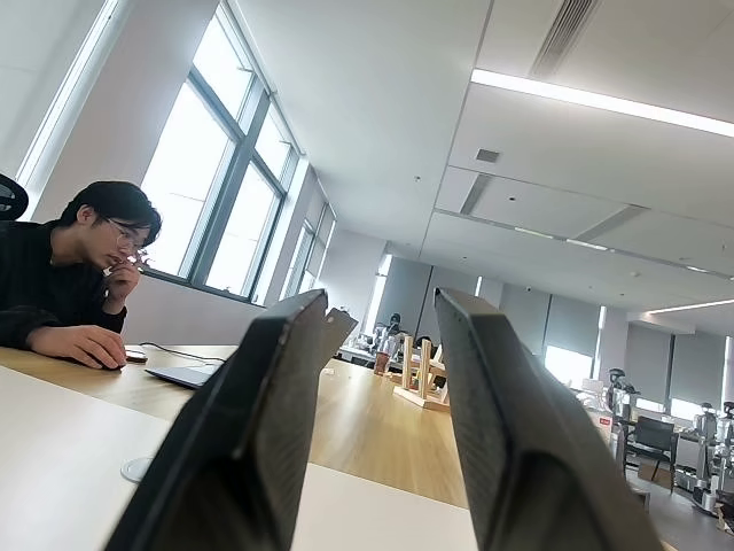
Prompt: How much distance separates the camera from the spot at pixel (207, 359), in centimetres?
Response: 96.9cm

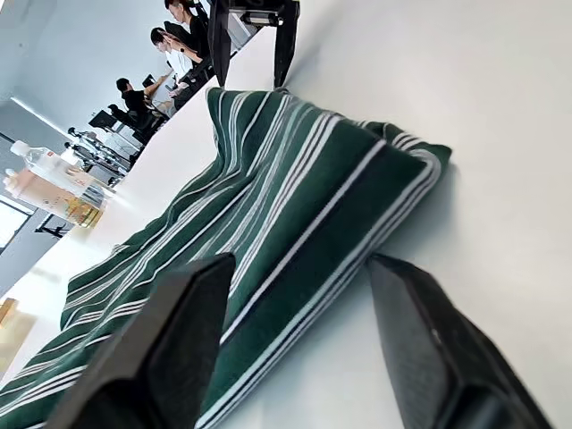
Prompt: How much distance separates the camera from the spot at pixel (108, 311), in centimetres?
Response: 22.5cm

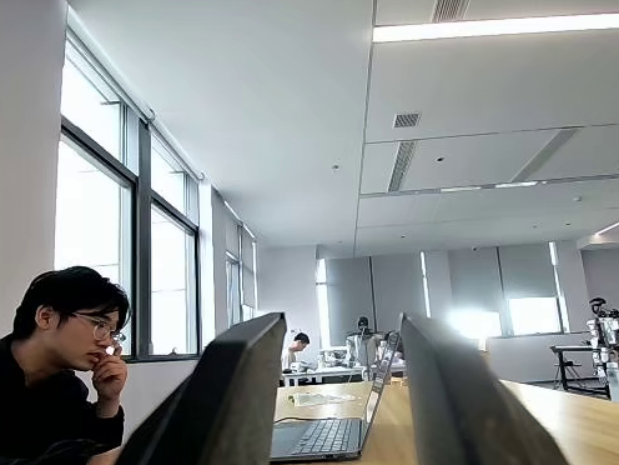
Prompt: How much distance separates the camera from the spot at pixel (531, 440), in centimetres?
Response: 5.2cm

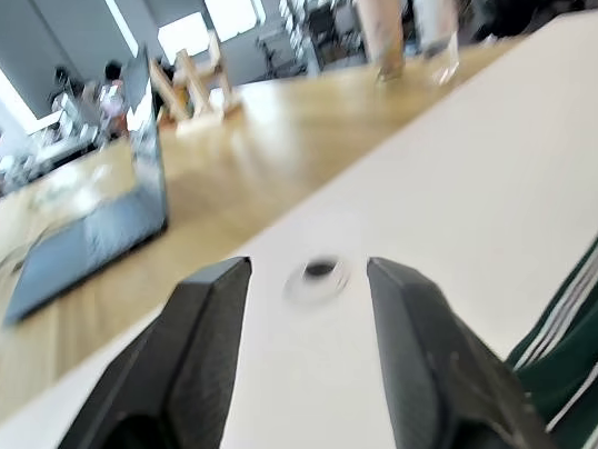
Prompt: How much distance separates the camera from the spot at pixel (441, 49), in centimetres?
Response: 58.5cm

